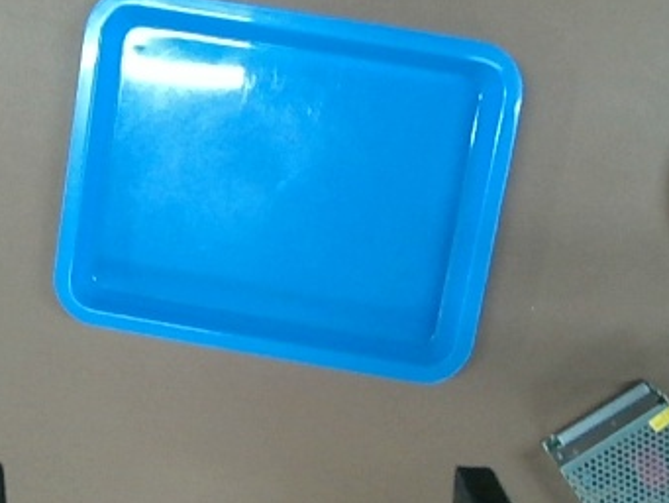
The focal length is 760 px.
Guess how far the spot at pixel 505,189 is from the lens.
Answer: ~0.609 m.
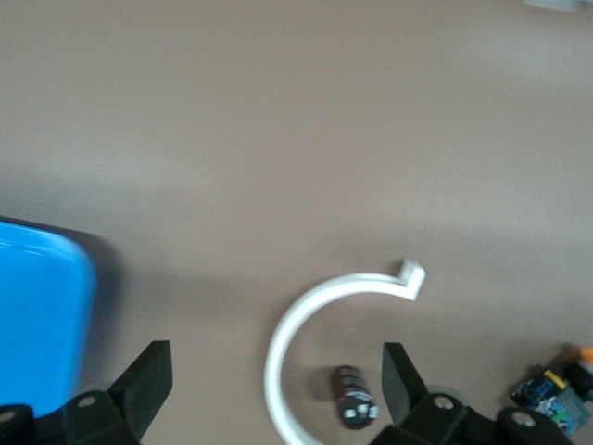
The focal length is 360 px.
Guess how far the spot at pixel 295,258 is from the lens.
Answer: ~0.293 m.
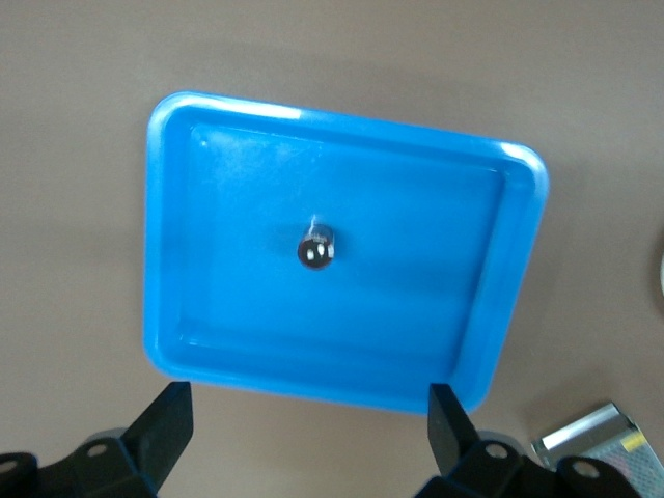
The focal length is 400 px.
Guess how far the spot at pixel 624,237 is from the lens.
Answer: ~0.371 m.
